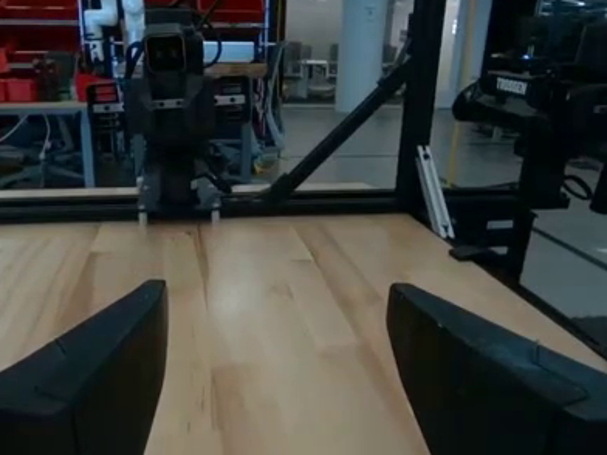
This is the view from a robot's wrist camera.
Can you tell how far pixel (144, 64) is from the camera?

55.6 centimetres.

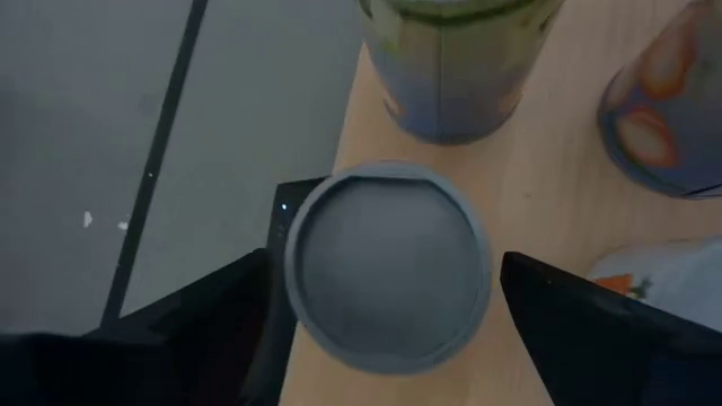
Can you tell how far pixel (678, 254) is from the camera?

10.5 centimetres.

